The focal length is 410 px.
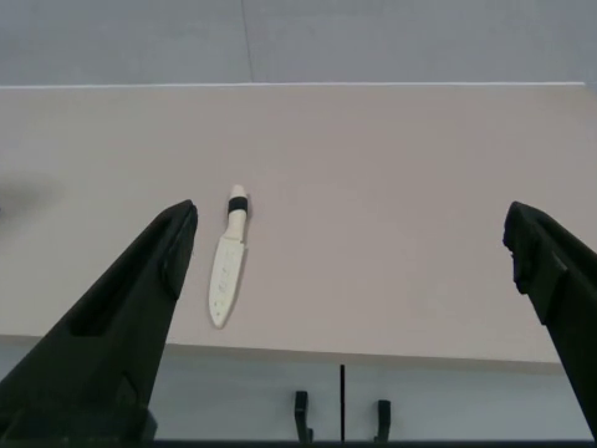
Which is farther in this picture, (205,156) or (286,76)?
(286,76)

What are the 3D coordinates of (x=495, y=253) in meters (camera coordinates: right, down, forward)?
(0.187, 0.028, 0.373)

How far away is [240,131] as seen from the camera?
56.0 centimetres

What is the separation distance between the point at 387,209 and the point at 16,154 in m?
0.484

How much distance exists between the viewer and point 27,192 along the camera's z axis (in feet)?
1.611

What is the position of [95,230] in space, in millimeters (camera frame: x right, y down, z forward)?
(-208, 7, 432)

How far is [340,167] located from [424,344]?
242mm

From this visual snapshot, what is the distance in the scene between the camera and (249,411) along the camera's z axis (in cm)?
42.0

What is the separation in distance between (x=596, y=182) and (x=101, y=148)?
1.998ft

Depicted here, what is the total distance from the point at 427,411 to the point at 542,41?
0.669 metres

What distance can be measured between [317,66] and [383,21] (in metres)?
0.140

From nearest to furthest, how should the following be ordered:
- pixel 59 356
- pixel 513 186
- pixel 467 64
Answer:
pixel 59 356 < pixel 513 186 < pixel 467 64

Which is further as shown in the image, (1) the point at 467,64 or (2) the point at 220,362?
(1) the point at 467,64

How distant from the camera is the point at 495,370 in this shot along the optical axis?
304 mm

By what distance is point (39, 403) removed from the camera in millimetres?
64

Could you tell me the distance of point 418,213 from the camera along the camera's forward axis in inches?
16.51

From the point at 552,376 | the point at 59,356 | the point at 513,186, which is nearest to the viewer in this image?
the point at 59,356

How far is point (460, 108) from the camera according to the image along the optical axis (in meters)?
0.574

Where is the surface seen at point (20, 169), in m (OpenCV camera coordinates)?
(-0.345, -0.067, 0.528)

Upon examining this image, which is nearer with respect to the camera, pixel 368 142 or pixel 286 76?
pixel 368 142

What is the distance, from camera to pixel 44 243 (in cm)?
42.5

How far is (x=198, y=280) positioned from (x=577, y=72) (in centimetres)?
77.4

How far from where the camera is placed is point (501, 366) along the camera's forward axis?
302 mm
